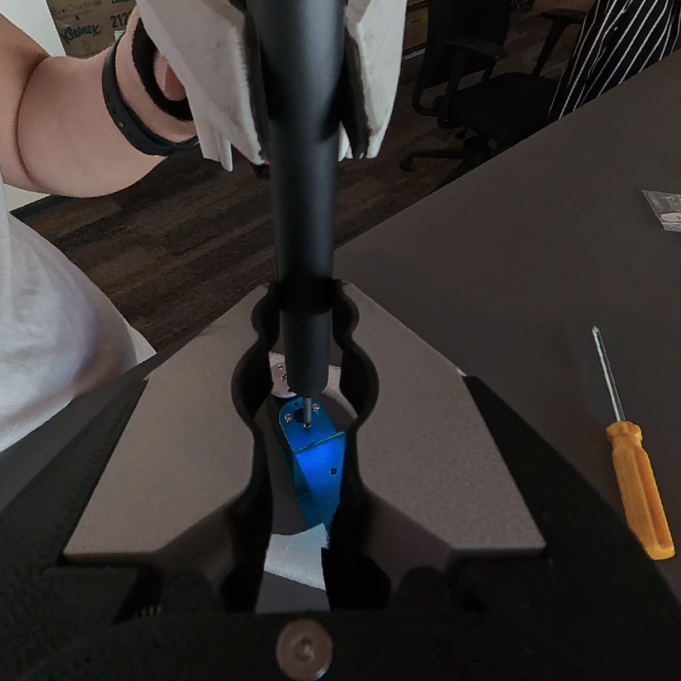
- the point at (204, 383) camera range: 9.3cm
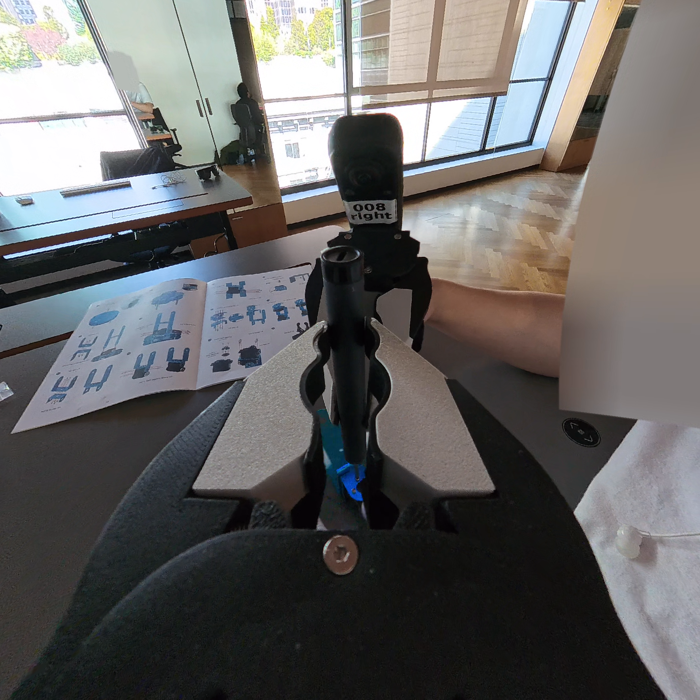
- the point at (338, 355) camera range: 13.6cm
